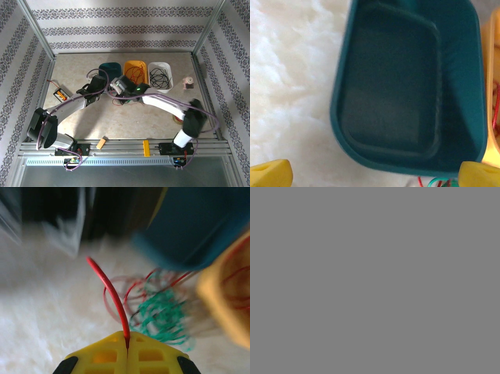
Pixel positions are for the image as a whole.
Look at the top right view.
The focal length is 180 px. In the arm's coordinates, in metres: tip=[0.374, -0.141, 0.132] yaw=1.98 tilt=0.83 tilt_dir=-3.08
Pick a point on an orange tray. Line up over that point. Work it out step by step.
Orange tray: pixel (489, 61)
Where the gripper would land: (337, 165)
Error right in the picture ≈ 0.164 m
Error up in the picture ≈ 0.122 m
Picture right, in the arm's axes = (cos(yaw), sin(yaw)) = (cos(1.98), sin(1.98)) = (-0.398, 0.917)
Picture up, in the arm's axes = (-sin(yaw), cos(yaw)) = (-0.917, -0.398)
Move = error right × picture right + error up × picture up = 0.164 × (-0.398, 0.917) + 0.122 × (-0.917, -0.398) = (-0.177, 0.102) m
Target = tip + move = (0.374, -0.141) + (-0.177, 0.102) = (0.197, -0.039) m
Distance to move = √((-0.177)² + 0.102²) = 0.204 m
Lined up to begin with (within 0.02 m)? 0.204 ≥ 0.02, so no
